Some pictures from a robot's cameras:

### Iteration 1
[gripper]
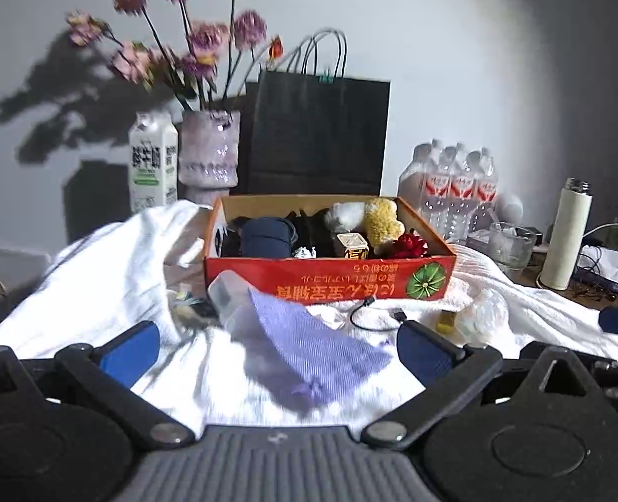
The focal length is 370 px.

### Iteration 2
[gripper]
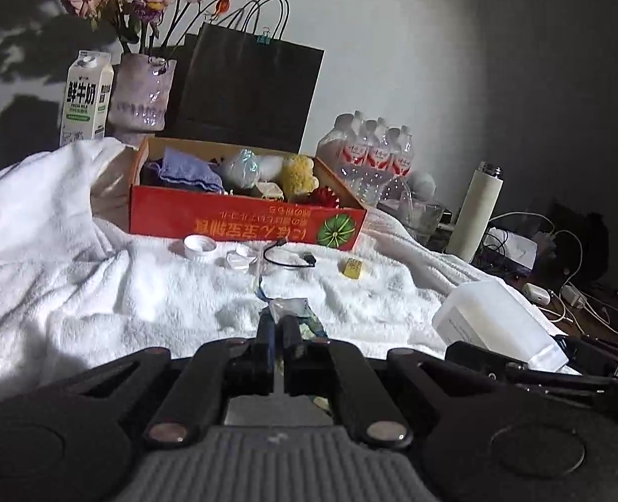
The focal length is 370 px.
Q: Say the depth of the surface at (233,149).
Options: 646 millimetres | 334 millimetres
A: 646 millimetres
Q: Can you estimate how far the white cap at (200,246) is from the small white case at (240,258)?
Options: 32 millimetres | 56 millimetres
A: 56 millimetres
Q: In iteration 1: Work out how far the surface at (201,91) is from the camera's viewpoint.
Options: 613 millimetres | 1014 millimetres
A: 613 millimetres
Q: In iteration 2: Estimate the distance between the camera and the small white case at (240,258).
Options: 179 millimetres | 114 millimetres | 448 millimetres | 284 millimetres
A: 448 millimetres
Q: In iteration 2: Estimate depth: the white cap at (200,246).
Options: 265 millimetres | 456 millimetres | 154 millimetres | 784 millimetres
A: 456 millimetres
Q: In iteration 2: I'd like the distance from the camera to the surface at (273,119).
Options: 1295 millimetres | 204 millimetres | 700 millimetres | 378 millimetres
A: 700 millimetres
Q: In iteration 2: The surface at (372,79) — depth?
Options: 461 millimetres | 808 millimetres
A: 808 millimetres
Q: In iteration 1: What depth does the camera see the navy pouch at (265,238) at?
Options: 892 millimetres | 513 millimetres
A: 513 millimetres
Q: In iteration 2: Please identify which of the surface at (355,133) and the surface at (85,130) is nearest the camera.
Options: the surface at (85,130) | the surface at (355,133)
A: the surface at (85,130)
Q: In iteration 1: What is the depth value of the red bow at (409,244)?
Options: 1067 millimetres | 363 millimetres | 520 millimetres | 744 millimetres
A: 520 millimetres
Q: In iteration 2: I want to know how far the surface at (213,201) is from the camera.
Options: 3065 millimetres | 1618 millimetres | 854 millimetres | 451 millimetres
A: 451 millimetres
